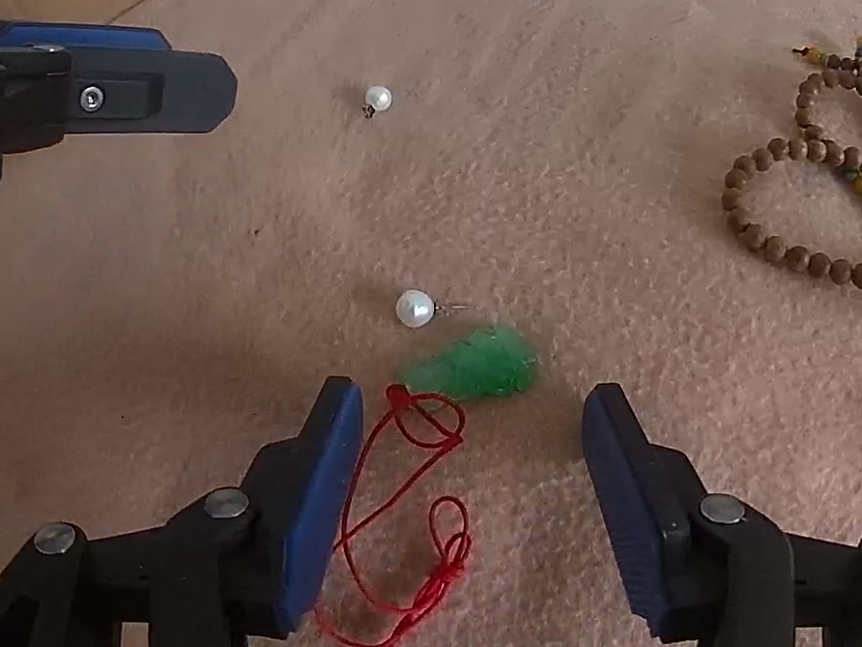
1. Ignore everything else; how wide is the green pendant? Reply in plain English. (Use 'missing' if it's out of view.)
The estimated width of the green pendant is 0.6 in.
